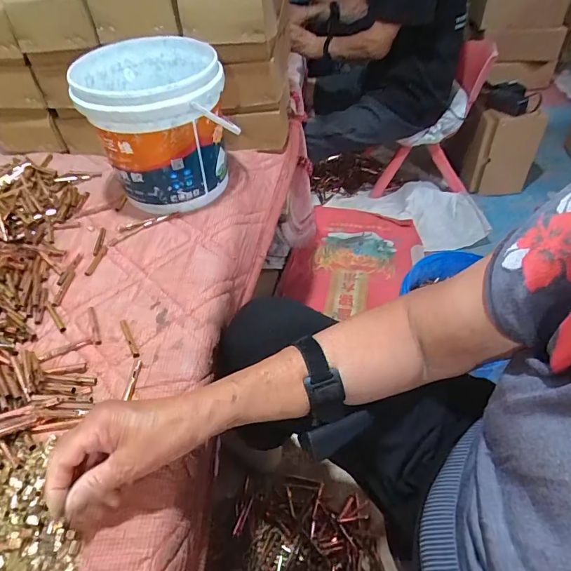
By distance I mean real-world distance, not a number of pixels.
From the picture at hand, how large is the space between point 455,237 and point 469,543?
115.1 centimetres

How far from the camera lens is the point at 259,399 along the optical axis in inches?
14.23

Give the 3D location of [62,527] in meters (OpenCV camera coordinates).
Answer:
(-0.188, 0.205, 0.338)

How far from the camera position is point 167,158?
22.41 inches

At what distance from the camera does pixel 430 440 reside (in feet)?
1.410

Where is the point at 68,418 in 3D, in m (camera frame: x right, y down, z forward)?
(-0.219, 0.134, 0.403)

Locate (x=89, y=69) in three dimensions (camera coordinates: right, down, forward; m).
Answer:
(-0.282, -0.310, 0.574)

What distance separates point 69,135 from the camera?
0.751 metres

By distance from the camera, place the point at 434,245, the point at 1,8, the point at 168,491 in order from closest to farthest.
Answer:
the point at 168,491
the point at 1,8
the point at 434,245

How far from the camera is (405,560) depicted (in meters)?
0.498

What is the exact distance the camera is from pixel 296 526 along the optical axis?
712 mm

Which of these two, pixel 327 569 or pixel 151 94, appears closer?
pixel 151 94

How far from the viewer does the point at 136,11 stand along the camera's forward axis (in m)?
0.618

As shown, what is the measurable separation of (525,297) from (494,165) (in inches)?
53.35

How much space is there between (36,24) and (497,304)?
2.420 ft

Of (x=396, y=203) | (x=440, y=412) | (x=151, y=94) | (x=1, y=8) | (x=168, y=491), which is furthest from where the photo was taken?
(x=396, y=203)

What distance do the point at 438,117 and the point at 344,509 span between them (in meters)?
1.232

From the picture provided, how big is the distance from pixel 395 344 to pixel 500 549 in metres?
0.178

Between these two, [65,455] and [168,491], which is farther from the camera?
[168,491]

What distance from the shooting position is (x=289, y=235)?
111.1cm

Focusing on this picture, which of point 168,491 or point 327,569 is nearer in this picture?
point 168,491

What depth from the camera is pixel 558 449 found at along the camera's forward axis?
27.0 cm

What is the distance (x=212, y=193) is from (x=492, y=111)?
1.177 metres
